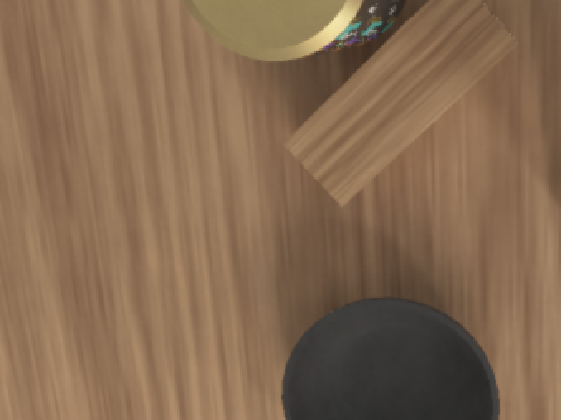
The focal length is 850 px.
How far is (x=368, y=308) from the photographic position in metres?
0.405

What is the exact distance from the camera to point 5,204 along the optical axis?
1.514 ft

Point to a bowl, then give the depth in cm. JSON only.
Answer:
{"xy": [391, 397], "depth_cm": 42.6}

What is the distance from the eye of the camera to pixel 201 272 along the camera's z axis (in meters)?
0.442

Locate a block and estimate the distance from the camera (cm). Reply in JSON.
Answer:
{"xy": [401, 90], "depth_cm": 36.4}

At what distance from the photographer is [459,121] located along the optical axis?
39.2 cm

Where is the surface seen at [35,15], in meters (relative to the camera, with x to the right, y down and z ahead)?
(-0.116, -0.092, 0.434)

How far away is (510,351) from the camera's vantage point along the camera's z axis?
409 millimetres

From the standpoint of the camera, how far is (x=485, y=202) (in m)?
0.397

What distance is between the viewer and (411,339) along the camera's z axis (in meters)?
0.417

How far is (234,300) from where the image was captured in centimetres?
44.1

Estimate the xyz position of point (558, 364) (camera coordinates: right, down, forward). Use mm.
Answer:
(137, 76, 404)
